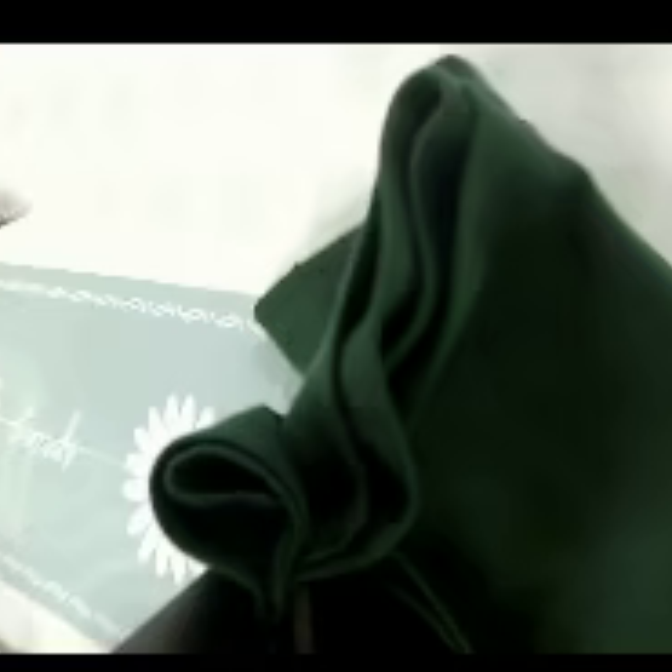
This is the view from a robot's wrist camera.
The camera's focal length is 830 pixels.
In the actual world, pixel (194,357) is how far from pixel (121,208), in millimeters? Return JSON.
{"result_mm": 148}
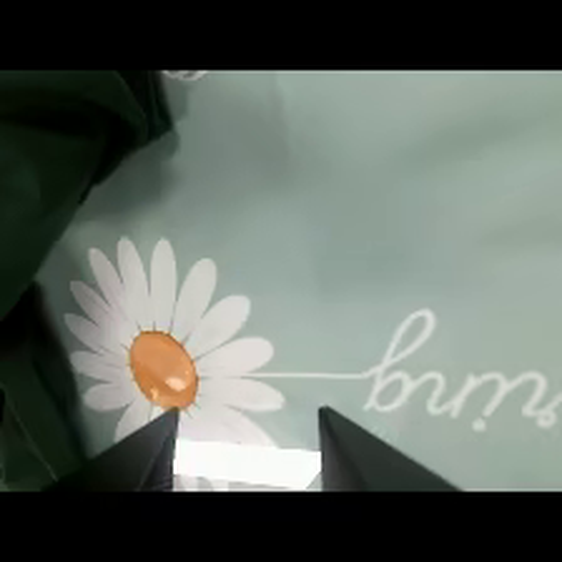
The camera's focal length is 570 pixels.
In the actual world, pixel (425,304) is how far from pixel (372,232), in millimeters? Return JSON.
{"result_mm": 30}
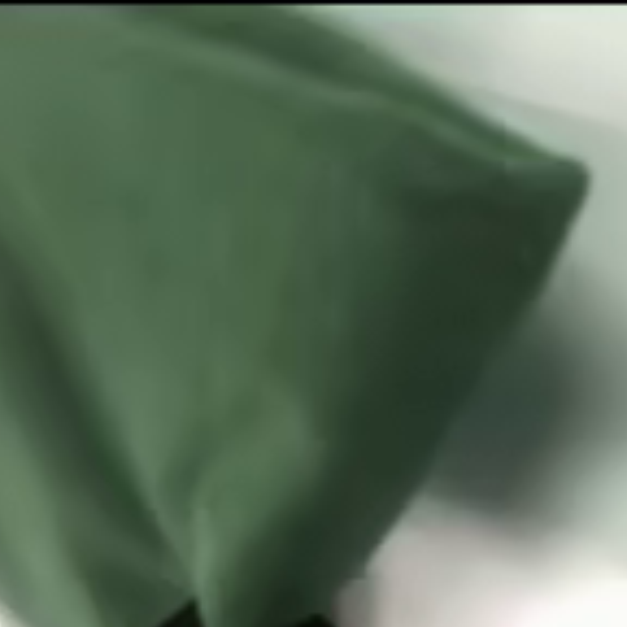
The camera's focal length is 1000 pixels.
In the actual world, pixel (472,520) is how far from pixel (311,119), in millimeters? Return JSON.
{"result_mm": 72}
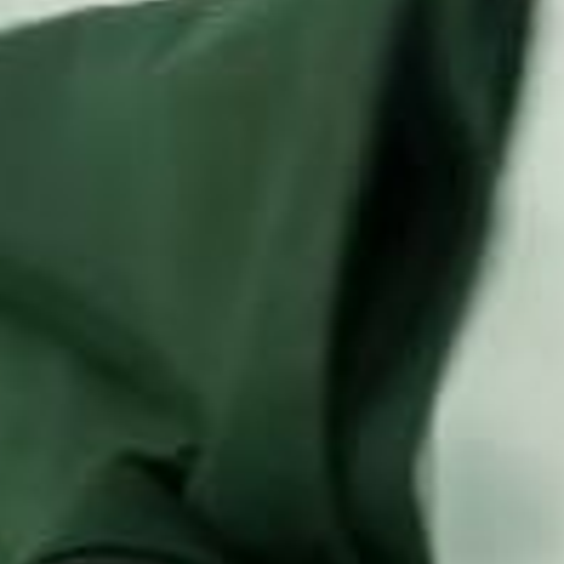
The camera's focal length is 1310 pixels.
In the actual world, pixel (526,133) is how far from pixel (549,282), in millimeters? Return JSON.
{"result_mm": 30}
